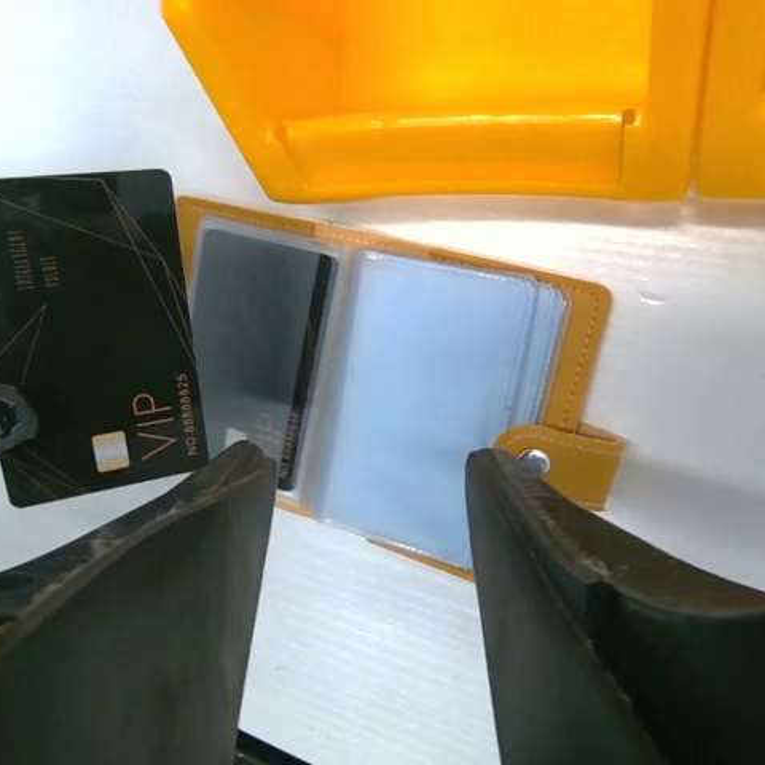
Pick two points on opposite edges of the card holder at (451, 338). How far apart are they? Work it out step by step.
Real span ≈ 10.1 cm
Edges: (354, 531), (418, 245)
Apparent span = sqrt((418 - 354)^2 + (531 - 245)^2) = 293 px
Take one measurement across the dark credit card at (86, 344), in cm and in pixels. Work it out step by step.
Real span ≈ 8.4 cm
Edges: (51, 177), (117, 485)
Apparent span = sqrt((117 - 51)^2 + (485 - 177)^2) = 315 px
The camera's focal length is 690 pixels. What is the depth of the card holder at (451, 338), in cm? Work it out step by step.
Depth = focal length * real span / apparent span = 690 * 10.1 / 293 = 23.8 cm
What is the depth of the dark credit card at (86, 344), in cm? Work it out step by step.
Depth = focal length * real span / apparent span = 690 * 8.4 / 315 = 18.4 cm
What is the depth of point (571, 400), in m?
0.21
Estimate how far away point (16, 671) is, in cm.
5.3
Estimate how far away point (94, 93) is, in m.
0.27
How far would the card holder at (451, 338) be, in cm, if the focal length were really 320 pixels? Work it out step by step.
Depth = focal length * real span / apparent span = 320 * 10.1 / 293 = 11.0 cm
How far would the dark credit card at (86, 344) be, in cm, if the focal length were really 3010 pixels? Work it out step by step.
Depth = focal length * real span / apparent span = 3010 * 8.4 / 315 = 80.3 cm
